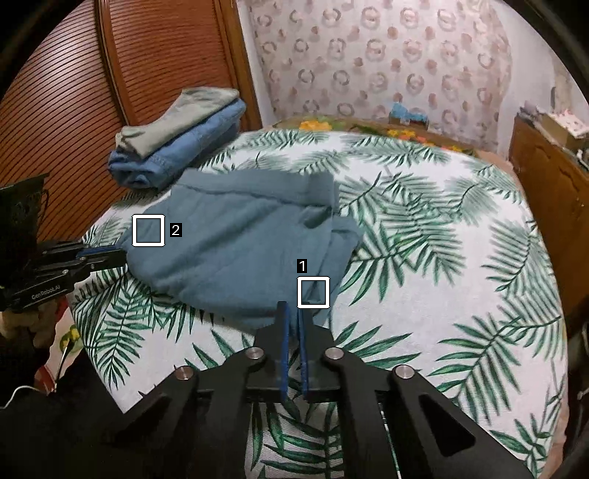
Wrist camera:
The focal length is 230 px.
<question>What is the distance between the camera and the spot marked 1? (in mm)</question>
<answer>146 millimeters</answer>
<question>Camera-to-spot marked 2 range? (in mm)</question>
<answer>182 millimeters</answer>
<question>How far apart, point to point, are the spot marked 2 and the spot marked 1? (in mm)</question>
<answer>157 millimeters</answer>
